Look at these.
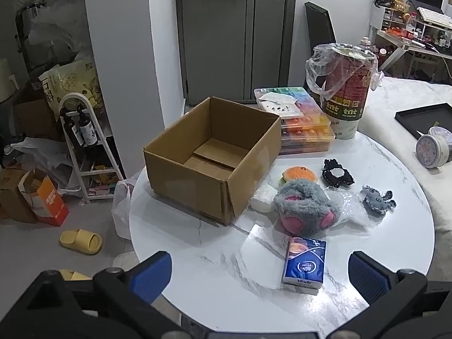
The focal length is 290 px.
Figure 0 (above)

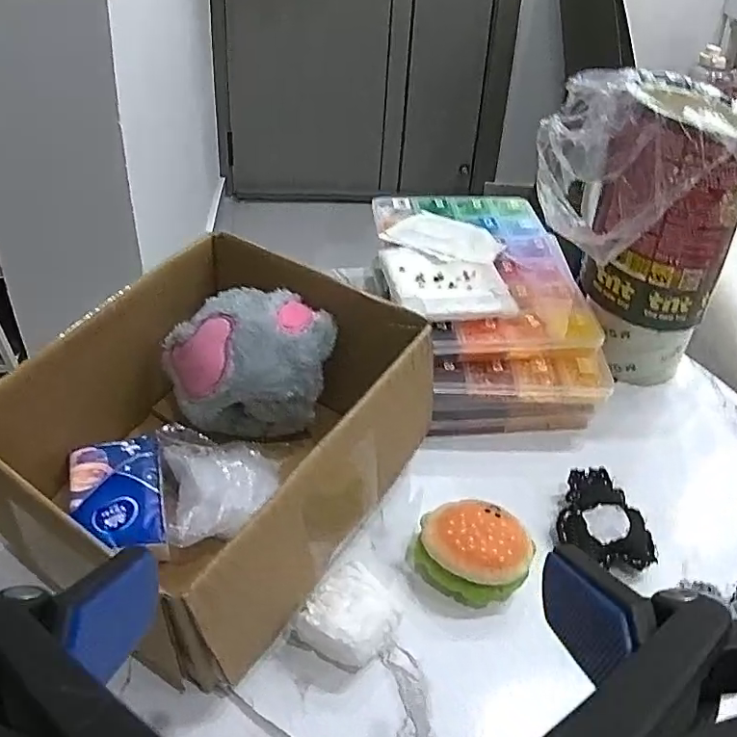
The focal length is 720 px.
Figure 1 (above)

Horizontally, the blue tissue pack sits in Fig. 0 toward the right.
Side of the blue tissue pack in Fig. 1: left.
